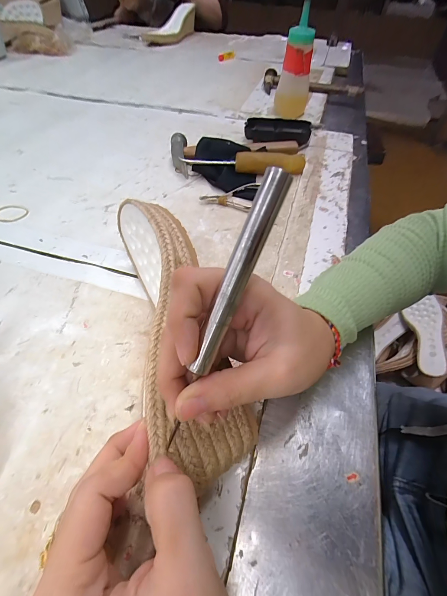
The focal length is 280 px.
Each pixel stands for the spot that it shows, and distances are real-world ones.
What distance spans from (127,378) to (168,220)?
0.437 ft

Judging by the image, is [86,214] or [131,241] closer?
[131,241]

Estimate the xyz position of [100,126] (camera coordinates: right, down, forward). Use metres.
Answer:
(-0.225, -0.315, 0.516)

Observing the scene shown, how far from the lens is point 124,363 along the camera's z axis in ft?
0.778

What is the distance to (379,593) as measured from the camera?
16.4 cm

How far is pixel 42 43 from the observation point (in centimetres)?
78.4

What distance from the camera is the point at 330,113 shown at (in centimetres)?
61.7

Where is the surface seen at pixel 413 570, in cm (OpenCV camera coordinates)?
(18.4, 26.4, 26.4)

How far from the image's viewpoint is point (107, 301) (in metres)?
0.276

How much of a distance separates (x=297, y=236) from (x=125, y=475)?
29.3 centimetres

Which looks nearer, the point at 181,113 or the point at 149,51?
the point at 181,113

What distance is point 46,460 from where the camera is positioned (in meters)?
0.190

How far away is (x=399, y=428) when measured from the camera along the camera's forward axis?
36.7 centimetres

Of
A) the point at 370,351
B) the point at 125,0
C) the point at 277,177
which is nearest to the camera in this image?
the point at 277,177

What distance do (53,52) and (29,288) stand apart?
2.945 feet

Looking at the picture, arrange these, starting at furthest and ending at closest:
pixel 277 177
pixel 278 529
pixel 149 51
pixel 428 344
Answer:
1. pixel 149 51
2. pixel 428 344
3. pixel 278 529
4. pixel 277 177

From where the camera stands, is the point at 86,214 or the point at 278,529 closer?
the point at 278,529

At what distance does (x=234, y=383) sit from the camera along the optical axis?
5.48 inches

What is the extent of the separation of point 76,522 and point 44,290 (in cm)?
23.8

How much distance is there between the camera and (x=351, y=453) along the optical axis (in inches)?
8.23

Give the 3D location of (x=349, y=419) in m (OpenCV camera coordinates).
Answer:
(0.103, 0.099, 0.224)

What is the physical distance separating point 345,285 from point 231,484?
0.535ft

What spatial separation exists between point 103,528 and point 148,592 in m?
0.030
